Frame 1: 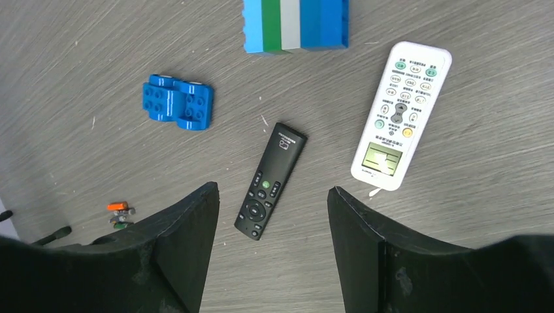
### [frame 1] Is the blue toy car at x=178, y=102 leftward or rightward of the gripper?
Left

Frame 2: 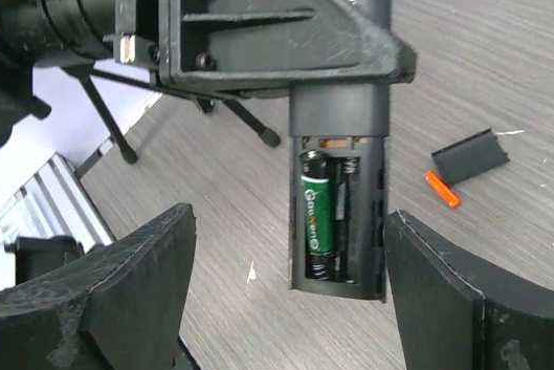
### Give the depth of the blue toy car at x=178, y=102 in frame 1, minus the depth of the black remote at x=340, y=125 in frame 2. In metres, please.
0.176 m

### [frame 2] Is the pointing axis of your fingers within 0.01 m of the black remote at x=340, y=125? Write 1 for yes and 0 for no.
0

